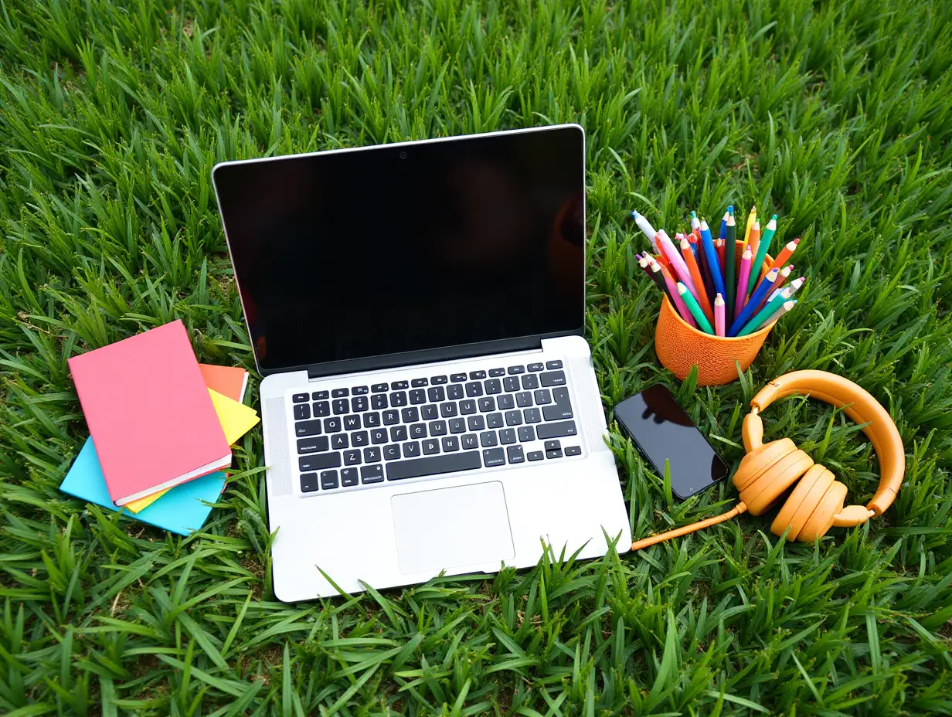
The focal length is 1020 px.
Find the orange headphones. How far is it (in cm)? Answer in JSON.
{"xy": [800, 467], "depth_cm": 89.1}
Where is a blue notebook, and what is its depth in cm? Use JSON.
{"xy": [161, 511], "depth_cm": 91.7}
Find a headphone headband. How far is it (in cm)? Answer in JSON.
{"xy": [852, 409], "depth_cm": 96.6}
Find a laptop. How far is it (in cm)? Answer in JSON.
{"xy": [422, 357], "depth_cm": 97.8}
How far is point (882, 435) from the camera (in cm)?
94.2
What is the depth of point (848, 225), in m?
1.099
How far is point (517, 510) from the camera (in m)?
0.908
